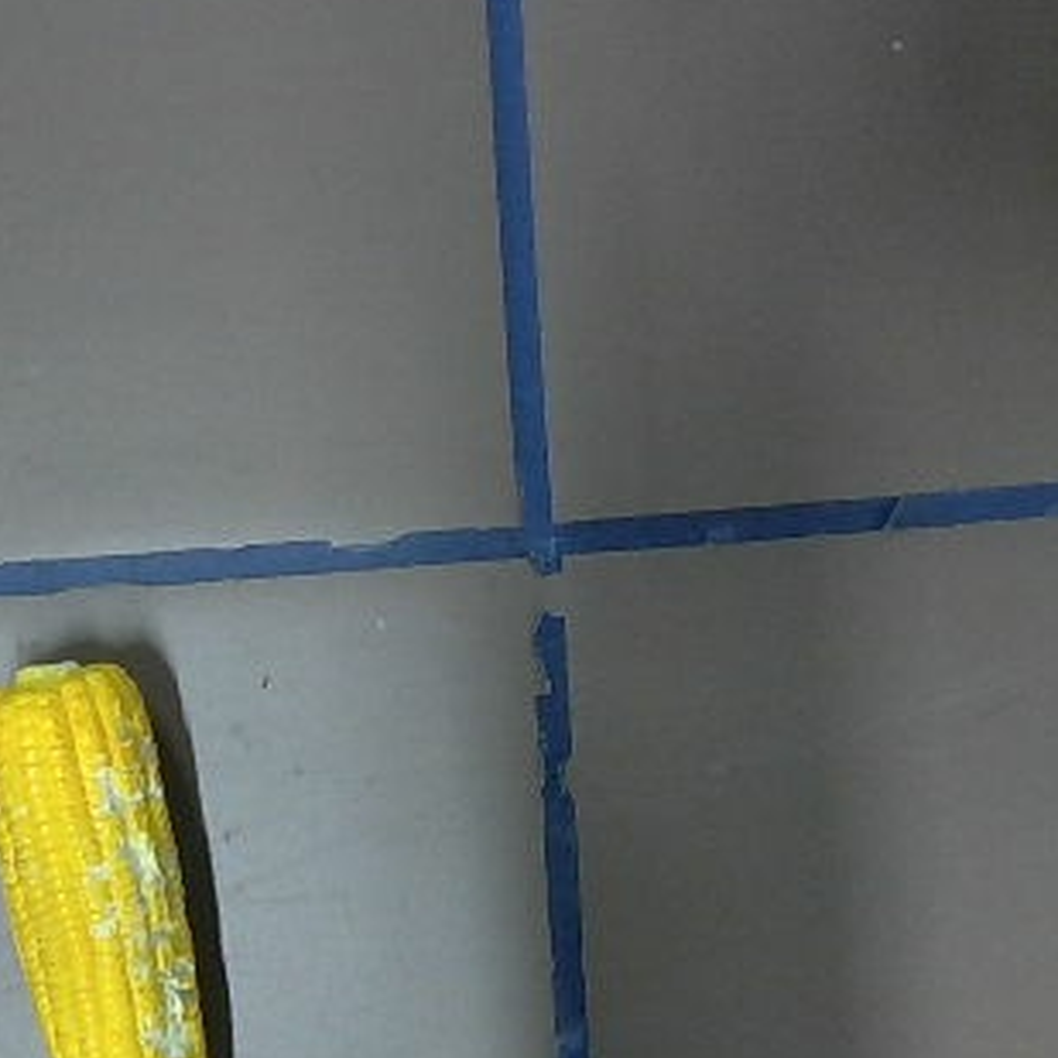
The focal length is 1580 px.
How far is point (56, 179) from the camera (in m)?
0.457
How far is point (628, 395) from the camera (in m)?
0.462
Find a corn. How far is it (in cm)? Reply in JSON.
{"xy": [73, 802], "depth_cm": 43.8}
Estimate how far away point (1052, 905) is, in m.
0.482
